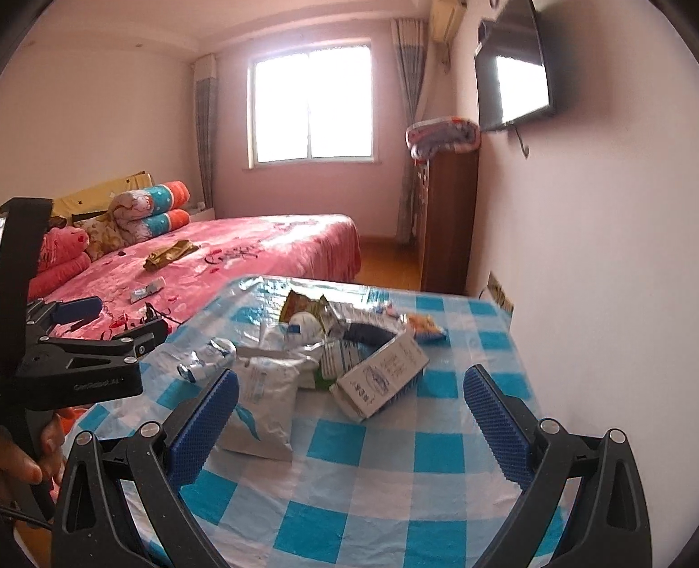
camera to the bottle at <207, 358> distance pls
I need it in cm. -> 35 centimetres
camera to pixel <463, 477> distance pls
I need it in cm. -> 22 centimetres
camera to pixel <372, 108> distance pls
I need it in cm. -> 235 centimetres
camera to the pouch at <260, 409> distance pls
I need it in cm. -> 27 centimetres
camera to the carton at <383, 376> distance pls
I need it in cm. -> 31 centimetres
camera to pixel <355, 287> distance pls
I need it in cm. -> 61 centimetres
